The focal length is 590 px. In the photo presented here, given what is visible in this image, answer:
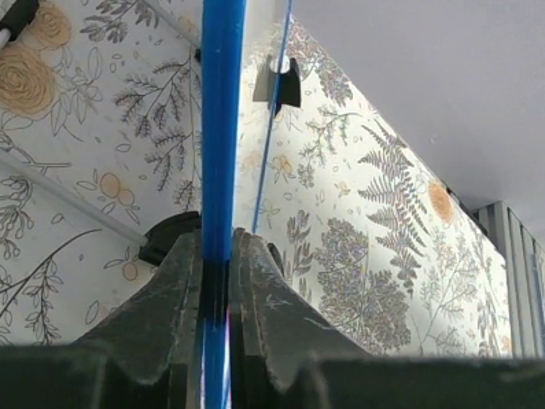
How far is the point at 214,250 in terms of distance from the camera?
0.370 feet

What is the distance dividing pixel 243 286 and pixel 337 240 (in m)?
0.305

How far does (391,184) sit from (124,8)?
0.270 metres

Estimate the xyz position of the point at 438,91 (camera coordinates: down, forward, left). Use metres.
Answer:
(-0.112, 0.584, -0.161)

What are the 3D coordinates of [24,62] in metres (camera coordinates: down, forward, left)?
(-0.065, 0.261, 0.114)

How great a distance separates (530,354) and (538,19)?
12.21 inches

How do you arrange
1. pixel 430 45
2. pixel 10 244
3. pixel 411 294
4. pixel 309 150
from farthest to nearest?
pixel 430 45
pixel 411 294
pixel 309 150
pixel 10 244

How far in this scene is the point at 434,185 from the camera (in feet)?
1.844

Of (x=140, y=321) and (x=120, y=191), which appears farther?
(x=120, y=191)

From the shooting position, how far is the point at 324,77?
48.0 centimetres

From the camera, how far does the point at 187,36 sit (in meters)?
0.358

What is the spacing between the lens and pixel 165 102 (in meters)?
0.323

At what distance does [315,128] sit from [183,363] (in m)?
0.379

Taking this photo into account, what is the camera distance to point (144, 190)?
29.0 cm

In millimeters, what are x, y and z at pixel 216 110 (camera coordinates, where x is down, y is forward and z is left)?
(-14, 85, 8)

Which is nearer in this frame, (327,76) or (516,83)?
(327,76)

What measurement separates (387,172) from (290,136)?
12.5 cm

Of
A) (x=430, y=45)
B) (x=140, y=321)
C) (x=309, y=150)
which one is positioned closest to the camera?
(x=140, y=321)

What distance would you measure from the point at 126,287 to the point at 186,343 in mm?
191

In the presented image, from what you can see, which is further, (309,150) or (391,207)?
(391,207)

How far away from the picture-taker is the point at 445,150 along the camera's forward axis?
0.643 meters

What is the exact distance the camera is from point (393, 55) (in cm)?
55.3

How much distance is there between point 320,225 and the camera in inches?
15.66
